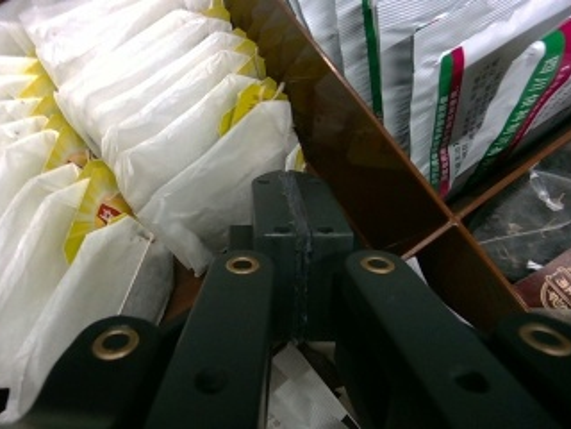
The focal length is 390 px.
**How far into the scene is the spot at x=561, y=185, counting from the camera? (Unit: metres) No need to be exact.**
about 0.11m

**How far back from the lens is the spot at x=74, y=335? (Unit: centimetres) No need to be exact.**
about 10cm

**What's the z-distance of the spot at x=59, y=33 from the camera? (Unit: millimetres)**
about 108mm

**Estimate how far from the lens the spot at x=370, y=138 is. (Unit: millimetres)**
about 105mm

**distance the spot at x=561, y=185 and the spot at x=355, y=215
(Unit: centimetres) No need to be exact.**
about 6cm

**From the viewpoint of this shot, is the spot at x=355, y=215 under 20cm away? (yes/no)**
yes

